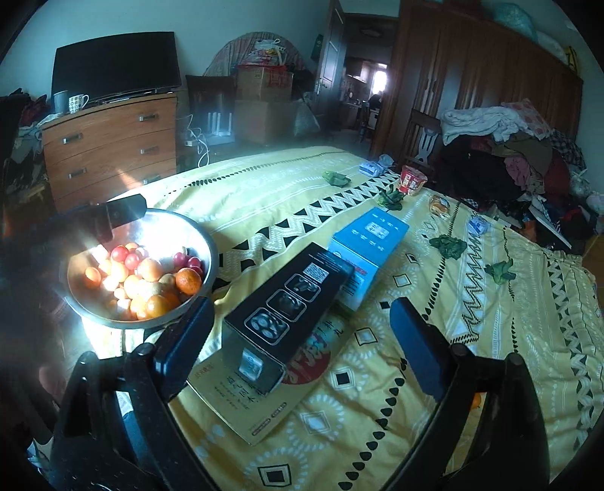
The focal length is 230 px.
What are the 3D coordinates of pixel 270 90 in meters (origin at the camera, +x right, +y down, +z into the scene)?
(-0.206, -1.112, 1.468)

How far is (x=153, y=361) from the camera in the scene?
62mm

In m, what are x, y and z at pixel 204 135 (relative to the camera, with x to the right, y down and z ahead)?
(-0.643, -0.719, 1.382)

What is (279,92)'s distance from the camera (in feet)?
5.09

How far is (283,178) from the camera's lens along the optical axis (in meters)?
0.79

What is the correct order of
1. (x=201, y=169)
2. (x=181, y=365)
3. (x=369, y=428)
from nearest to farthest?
(x=181, y=365) → (x=369, y=428) → (x=201, y=169)

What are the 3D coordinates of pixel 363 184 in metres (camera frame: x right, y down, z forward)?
(0.274, -0.233, 0.924)

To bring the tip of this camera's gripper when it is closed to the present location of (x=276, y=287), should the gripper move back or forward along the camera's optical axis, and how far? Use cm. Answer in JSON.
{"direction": "forward", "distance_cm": 11.4}

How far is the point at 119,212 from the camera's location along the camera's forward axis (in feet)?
0.36

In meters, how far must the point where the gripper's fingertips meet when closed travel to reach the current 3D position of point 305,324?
0.10

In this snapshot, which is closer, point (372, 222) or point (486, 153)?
point (372, 222)

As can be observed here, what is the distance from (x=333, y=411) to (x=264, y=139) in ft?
5.42

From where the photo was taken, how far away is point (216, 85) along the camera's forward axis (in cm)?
139.6

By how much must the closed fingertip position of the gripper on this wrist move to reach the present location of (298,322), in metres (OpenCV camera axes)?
(-0.001, 0.043, 0.084)

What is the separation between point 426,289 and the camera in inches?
18.08

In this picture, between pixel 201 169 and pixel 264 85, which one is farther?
pixel 264 85

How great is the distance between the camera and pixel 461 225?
2.757 feet

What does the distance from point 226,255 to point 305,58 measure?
102.47 inches

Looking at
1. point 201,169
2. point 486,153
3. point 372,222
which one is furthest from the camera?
point 486,153

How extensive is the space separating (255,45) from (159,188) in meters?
1.63

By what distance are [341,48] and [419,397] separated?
306.8cm

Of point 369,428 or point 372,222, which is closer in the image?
point 369,428

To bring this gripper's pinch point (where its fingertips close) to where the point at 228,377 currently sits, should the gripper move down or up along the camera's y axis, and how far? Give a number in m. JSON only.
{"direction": "down", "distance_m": 0.123}

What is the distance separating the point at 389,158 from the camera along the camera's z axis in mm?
1836

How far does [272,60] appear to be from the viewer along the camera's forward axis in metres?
1.41

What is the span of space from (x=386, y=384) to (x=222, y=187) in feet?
2.13

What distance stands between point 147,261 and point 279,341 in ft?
0.80
